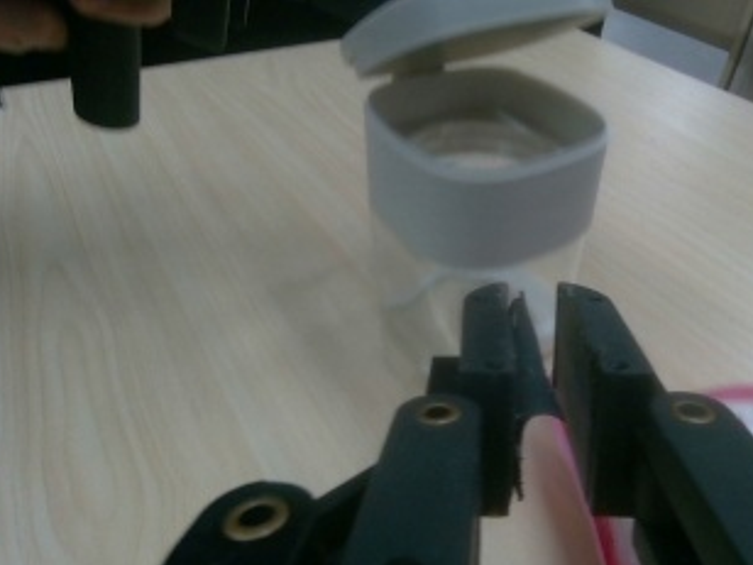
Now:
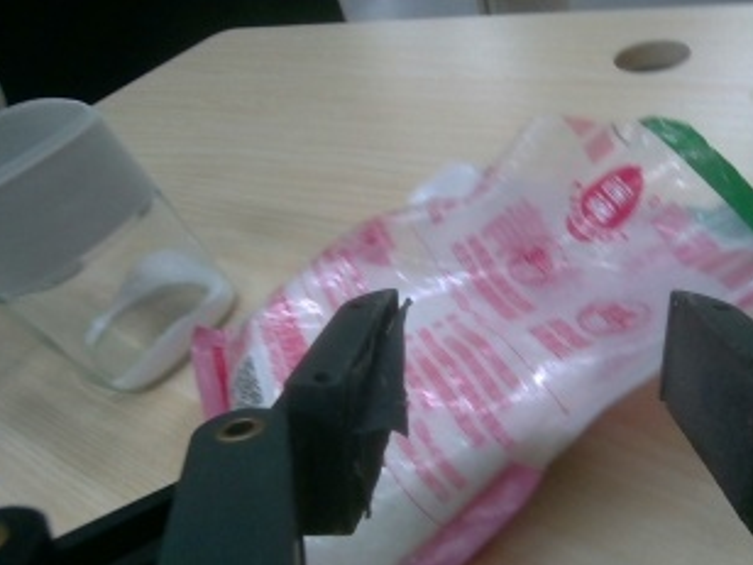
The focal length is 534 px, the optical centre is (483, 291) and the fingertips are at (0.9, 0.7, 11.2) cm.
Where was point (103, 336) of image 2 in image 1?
[420, 296]
